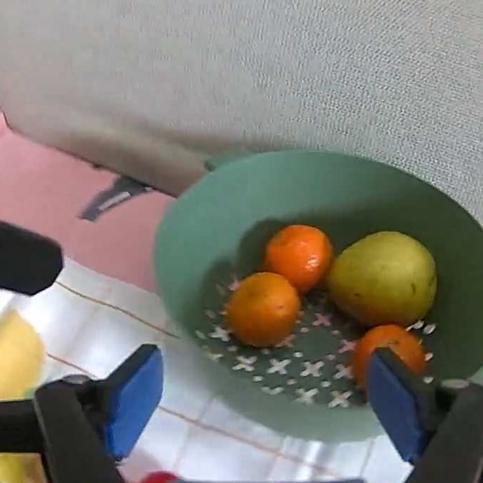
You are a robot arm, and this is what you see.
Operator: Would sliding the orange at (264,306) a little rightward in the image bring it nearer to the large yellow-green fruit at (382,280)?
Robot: yes
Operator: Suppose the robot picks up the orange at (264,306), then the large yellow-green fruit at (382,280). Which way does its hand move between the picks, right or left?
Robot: right
